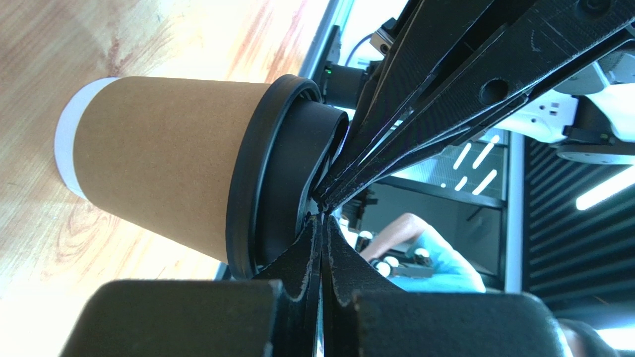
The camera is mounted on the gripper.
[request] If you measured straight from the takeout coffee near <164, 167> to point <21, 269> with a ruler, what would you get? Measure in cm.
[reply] About 7.5 centimetres, straight-line.
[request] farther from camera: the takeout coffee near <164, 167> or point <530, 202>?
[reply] Point <530, 202> lies farther out.
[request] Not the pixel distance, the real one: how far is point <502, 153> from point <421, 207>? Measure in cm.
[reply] The distance is about 133.2 centimetres.
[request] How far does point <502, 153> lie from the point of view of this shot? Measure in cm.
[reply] 440.3 centimetres from the camera.
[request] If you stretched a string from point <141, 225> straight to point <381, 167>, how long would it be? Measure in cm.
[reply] 10.3 centimetres or so.
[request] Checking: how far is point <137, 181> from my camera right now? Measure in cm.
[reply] It's 12.0 centimetres away.
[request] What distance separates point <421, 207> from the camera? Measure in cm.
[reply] Somewhere near 447.2 centimetres.
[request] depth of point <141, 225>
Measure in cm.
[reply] I'd estimate 13.5 centimetres.
